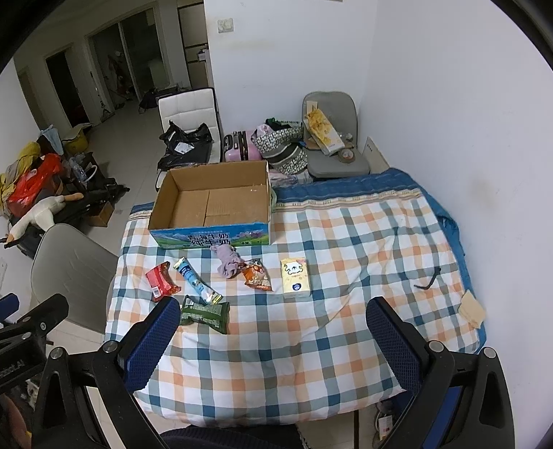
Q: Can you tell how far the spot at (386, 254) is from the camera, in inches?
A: 23.4 in
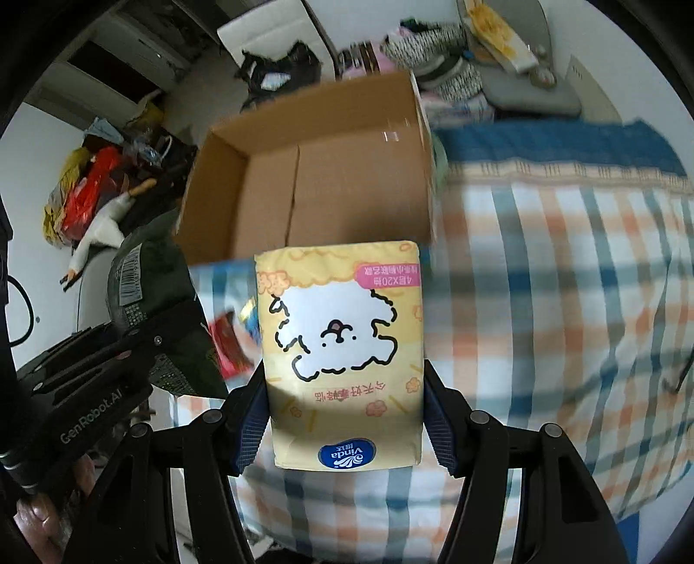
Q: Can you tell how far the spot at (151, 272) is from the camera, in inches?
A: 4.8 in
